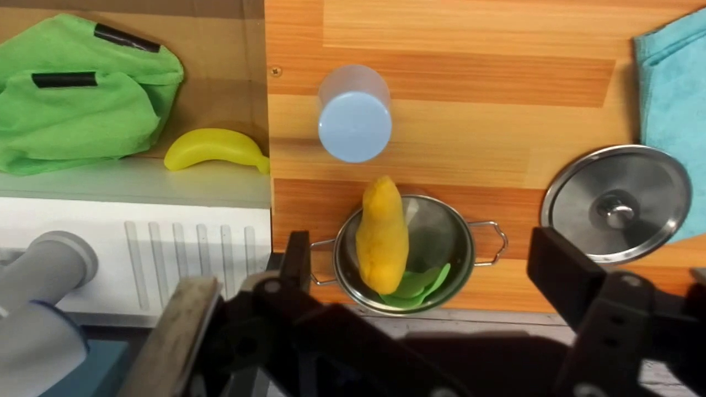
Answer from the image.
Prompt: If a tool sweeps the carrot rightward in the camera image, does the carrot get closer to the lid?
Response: yes

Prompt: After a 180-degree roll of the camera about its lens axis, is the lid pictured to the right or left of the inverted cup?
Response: left

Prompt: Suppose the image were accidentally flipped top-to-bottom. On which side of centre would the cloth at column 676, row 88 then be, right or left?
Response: right

